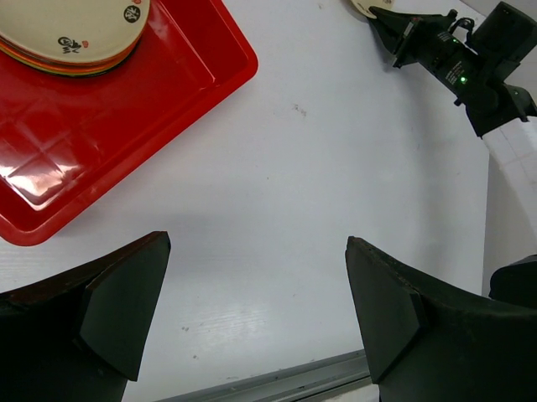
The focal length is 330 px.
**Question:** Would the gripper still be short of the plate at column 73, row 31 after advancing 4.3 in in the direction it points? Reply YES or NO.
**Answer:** YES

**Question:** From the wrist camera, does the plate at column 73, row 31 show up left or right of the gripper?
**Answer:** left

